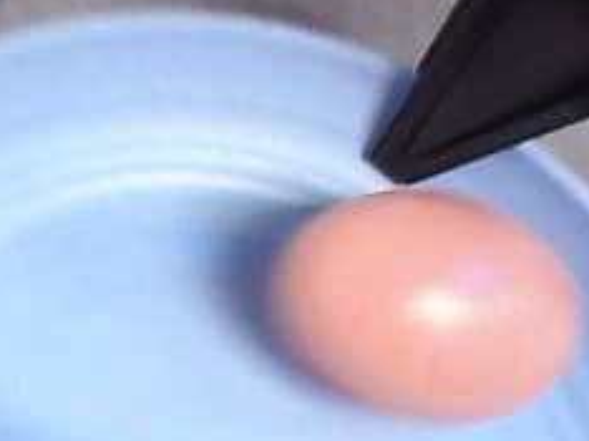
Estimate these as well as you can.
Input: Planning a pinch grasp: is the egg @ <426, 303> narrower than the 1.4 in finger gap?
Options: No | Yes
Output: No
